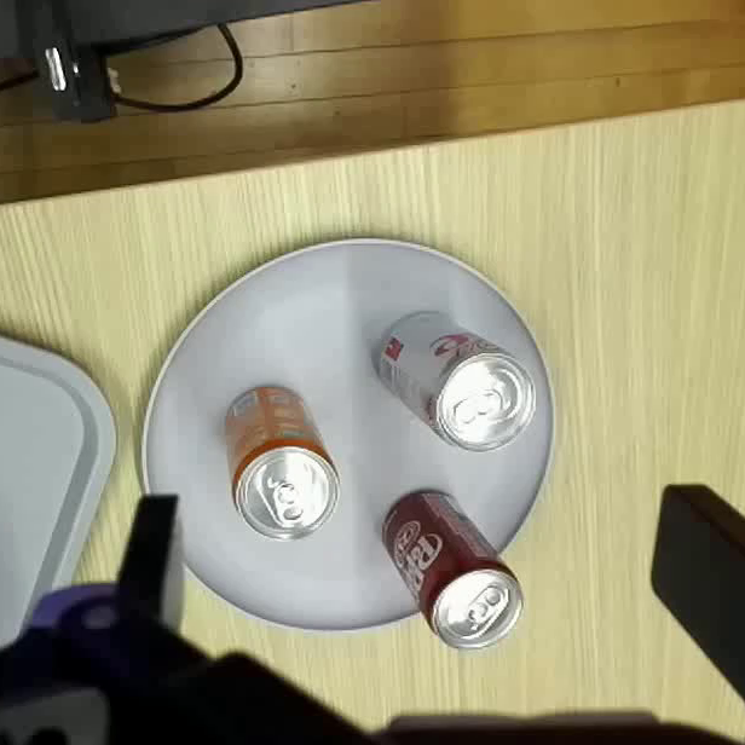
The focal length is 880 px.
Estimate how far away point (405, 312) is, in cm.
54.3
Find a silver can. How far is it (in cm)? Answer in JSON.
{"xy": [421, 358], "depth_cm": 48.7}
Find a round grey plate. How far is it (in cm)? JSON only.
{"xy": [307, 284], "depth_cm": 52.9}
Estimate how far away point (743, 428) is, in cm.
60.4
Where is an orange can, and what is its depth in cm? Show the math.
Position in the image: (270, 428)
Edge pixels: (230, 467), (330, 457)
Size in pixels = sqrt((330 - 230)^2 + (467 - 457)^2) = 100 px
Actual size: about 5.2 cm
Distance = focal length * actual size / size in pixels = 880 * 5.2 / 100 = 45.8 cm
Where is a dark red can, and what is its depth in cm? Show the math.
Position in the image: (434, 544)
Edge pixels: (402, 497), (497, 640)
Size in pixels = sqrt((497 - 402)^2 + (640 - 497)^2) = 172 px
Actual size: about 11.0 cm
Distance = focal length * actual size / size in pixels = 880 * 11.0 / 172 = 56.3 cm
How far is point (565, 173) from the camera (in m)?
0.528
